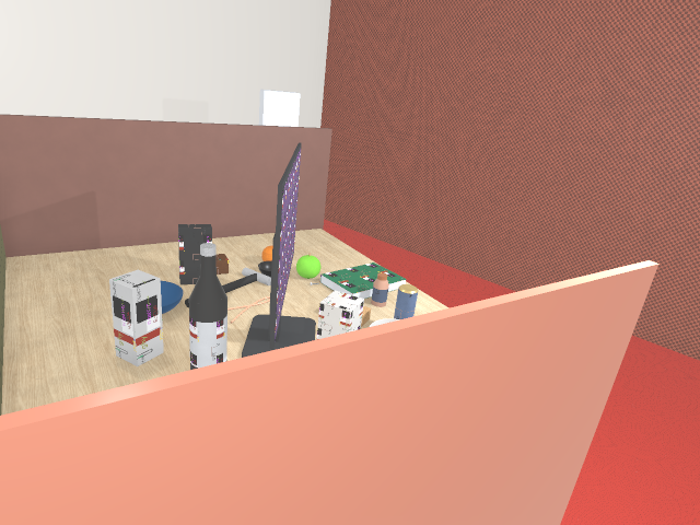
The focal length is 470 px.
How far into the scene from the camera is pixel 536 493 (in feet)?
3.47

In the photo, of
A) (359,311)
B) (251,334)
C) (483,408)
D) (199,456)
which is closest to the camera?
(199,456)

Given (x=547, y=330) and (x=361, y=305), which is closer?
(x=547, y=330)

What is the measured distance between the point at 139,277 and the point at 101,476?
0.64 metres

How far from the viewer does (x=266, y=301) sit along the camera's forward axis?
136.6cm

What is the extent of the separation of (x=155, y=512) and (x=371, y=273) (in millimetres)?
1149

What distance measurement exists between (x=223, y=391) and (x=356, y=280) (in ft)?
3.45

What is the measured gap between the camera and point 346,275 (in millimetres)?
1546

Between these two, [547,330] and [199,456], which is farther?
[547,330]

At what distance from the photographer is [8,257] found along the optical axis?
1462mm

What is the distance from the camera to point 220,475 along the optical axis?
0.51 metres

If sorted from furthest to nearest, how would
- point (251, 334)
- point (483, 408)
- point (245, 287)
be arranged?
1. point (245, 287)
2. point (251, 334)
3. point (483, 408)

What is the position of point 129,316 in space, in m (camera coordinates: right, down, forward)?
(-0.464, 0.114, 0.986)

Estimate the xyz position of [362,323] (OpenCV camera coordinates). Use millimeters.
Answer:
(35, 168, 1293)

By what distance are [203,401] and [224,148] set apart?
1.40m

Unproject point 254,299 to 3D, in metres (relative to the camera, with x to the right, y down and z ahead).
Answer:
(-0.282, 0.108, 1.381)

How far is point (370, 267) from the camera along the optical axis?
1.63 m

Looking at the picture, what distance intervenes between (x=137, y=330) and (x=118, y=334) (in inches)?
2.39

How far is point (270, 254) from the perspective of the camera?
158.6cm

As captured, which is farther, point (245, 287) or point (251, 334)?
point (245, 287)

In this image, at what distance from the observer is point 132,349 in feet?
3.33

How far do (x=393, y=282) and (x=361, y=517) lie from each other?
0.90m

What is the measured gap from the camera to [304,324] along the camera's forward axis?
4.119 ft
